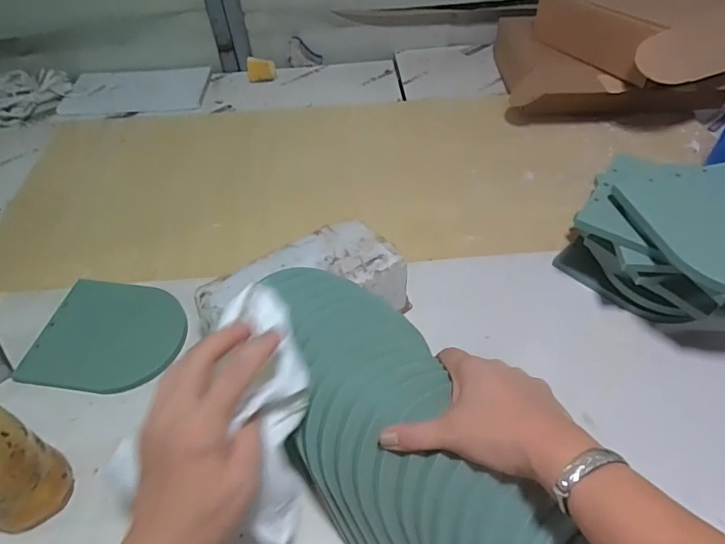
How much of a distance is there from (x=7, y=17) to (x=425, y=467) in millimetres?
1346

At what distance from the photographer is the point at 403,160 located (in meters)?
0.81

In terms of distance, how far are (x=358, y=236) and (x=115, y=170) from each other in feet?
1.65

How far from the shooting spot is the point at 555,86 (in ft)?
2.52

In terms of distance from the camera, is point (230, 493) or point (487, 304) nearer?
point (230, 493)

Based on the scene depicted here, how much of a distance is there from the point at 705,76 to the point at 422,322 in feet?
1.87

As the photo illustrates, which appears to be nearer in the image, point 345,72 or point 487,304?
point 487,304

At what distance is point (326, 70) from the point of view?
41.72 inches

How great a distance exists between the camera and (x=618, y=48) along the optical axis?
79.0 centimetres

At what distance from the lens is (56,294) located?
61.9 centimetres

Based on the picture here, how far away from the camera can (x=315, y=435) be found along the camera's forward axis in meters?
0.38

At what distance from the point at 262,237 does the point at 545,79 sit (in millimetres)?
529

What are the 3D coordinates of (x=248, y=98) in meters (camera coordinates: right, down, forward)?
(-0.242, -0.369, 1.004)

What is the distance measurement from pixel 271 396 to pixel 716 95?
88.1cm

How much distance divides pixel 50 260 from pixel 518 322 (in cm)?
63.5

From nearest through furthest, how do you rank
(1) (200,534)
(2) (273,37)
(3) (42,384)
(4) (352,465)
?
(1) (200,534) < (4) (352,465) < (3) (42,384) < (2) (273,37)

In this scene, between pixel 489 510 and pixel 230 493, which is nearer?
pixel 230 493

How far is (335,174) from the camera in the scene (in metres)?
0.77

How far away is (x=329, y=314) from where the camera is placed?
43.5 cm

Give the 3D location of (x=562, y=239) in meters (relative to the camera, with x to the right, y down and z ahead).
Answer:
(0.286, -0.047, 0.676)

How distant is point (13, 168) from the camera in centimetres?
87.8

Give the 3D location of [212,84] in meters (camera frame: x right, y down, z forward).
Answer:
(-0.327, -0.407, 1.031)

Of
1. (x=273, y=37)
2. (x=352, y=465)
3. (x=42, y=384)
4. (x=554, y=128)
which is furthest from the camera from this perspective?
(x=273, y=37)
